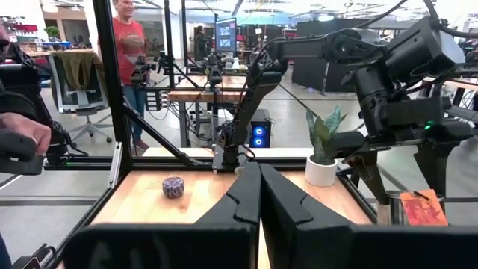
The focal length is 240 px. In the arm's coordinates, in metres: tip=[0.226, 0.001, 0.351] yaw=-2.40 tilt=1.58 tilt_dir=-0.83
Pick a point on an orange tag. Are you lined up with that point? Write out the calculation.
Orange tag: pixel (422, 208)
Going straight down, the gripper lands: below the picture
Offset right in the picture ≈ 0.210 m
Offset up in the picture ≈ 0.144 m
Picture right, in the arm's axes = (cos(yaw), sin(yaw)) = (cos(-2.40), sin(-2.40)) = (-0.737, -0.675)
Picture up, in the arm's axes = (-sin(yaw), cos(yaw)) = (0.675, -0.737)
Move = offset right * picture right + offset up * picture up = 0.210 * (-0.737, -0.675) + 0.144 * (0.675, -0.737) = (-0.058, -0.248) m
Goal = tip + move = (0.226, 0.001) + (-0.058, -0.248) = (0.168, -0.247) m
Length of the move = sqrt((-0.058)^2 + (-0.248)^2) = 0.255 m
Lined up (within 0.02 m)? 0.255 >= 0.02, so no
